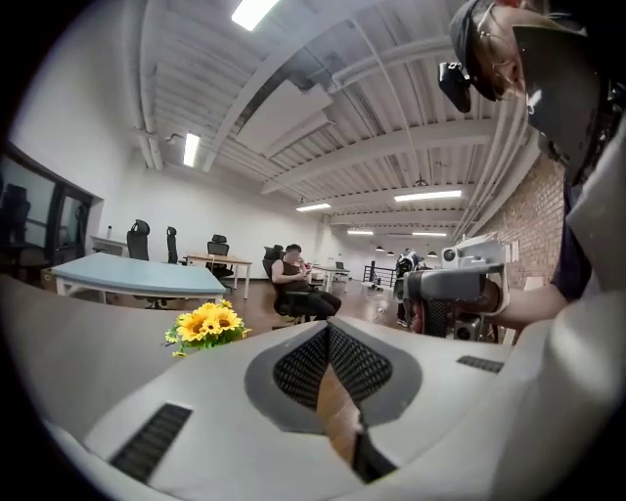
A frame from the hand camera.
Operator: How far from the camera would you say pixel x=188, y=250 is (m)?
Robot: 2.69 metres
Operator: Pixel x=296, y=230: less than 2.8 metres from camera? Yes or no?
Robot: No
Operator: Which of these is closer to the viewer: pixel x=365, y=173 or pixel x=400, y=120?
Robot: Pixel x=400, y=120
